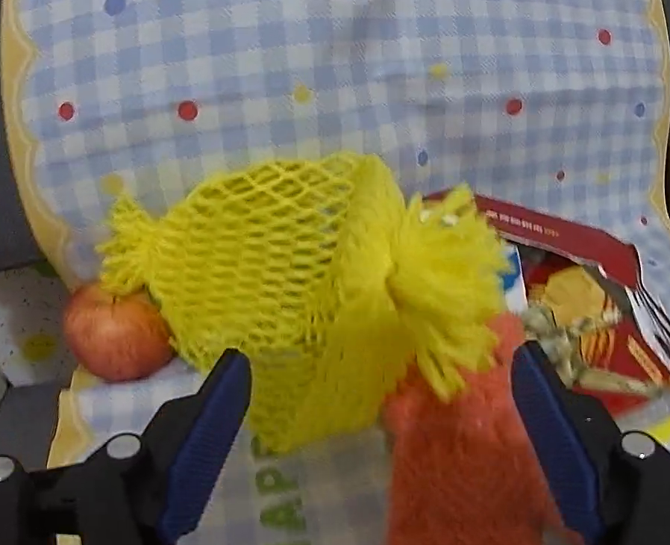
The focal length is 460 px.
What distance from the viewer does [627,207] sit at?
15.81 inches

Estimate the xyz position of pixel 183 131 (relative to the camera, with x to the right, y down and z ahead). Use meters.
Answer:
(-0.095, -0.085, 0.265)

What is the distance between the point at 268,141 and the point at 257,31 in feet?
0.23

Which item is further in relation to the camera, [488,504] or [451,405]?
[451,405]

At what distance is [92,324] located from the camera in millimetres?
271

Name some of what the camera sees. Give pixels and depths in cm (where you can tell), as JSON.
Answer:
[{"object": "blue checked cloth", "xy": [344, 35], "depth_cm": 26.4}, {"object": "red apple", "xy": [116, 334], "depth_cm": 27.4}, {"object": "yellow mesh net", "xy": [277, 259]}, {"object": "orange glove", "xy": [464, 520], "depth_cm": 15.9}]

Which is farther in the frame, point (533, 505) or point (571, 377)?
point (571, 377)

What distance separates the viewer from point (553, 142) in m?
0.36

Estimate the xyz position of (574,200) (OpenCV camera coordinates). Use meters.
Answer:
(0.226, -0.066, 0.390)

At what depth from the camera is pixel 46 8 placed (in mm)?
220

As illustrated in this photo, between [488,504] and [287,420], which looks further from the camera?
[287,420]

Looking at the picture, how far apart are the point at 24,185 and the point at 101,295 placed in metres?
0.09

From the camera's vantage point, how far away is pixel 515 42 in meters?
0.31

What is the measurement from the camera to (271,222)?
0.783 feet

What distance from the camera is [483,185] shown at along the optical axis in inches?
14.26

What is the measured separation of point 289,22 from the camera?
25.0 centimetres

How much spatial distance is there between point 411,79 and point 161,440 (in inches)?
11.38

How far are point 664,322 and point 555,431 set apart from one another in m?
0.20
